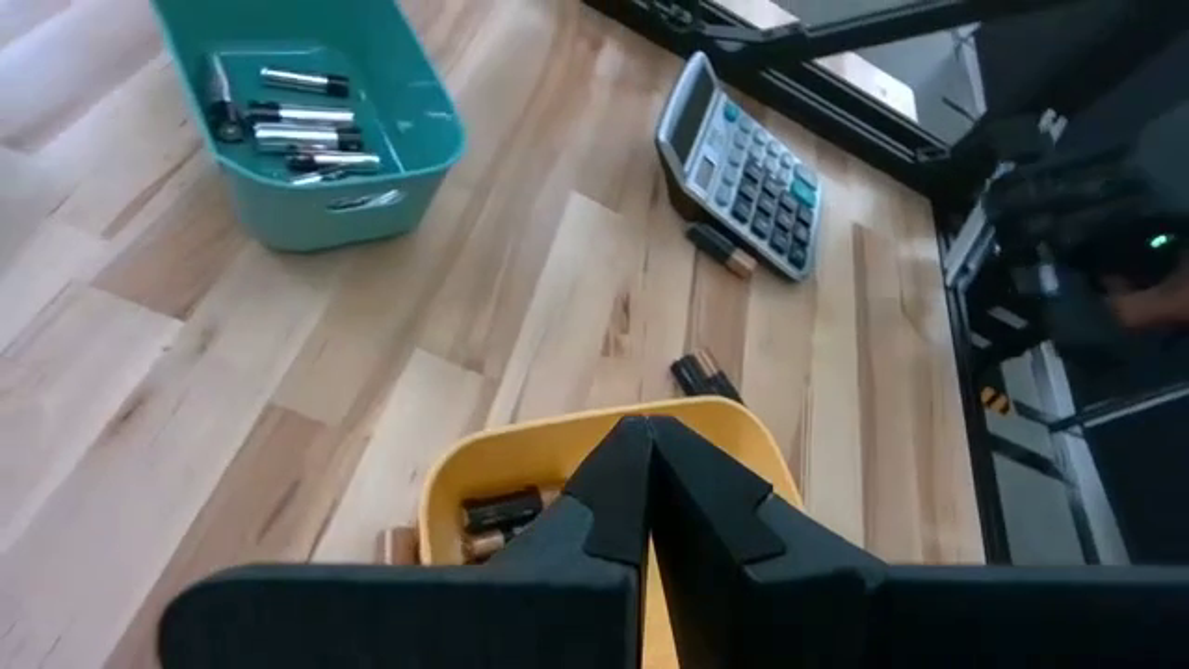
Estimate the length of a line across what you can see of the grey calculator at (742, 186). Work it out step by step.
Physical size ≈ 14.6 cm
Endpoints: (666, 106), (813, 261)
Size in the image = √((813 − 666)² + (261 − 106)²) = 214 px
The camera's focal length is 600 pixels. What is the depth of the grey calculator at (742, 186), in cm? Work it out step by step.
Distance from the camera = focal length × physical size ÷ size in the image = 600 × 14.6 ÷ 214 = 40.9 cm
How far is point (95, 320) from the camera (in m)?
0.23
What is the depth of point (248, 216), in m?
0.26
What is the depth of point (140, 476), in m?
0.22
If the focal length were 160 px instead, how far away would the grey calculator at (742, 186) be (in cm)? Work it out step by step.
Distance from the camera = focal length × physical size ÷ size in the image = 160 × 14.6 ÷ 214 = 10.9 cm
